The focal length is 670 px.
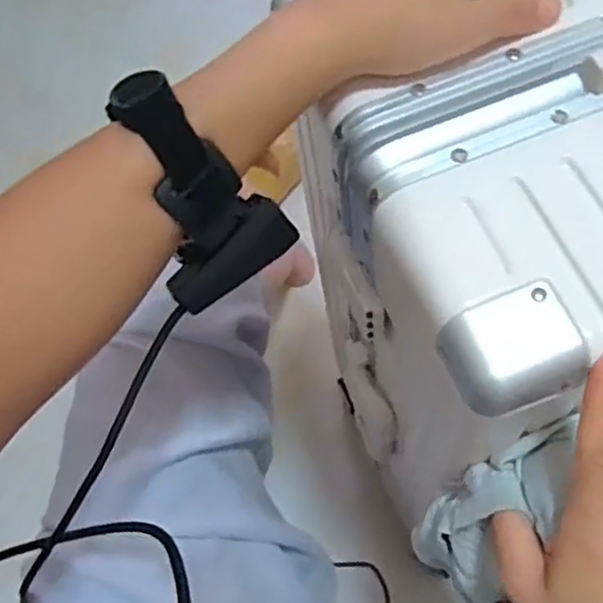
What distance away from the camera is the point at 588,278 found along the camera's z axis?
11.18 inches

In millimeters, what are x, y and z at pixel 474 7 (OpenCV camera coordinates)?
(85, -141, 327)

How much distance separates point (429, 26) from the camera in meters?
0.326

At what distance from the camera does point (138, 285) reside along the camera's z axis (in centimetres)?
30.7

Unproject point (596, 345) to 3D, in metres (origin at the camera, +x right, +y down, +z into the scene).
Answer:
(0.123, 0.019, 0.271)

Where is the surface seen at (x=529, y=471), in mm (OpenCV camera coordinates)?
(118, 88, 335)

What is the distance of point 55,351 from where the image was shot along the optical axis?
0.278 m

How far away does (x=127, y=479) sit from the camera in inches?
17.79

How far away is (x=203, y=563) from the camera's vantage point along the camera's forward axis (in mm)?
441

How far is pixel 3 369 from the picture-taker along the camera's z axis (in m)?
0.261

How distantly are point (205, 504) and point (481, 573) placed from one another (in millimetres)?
200

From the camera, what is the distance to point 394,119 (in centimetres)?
33.5

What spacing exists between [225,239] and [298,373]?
704 millimetres

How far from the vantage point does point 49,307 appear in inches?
10.64
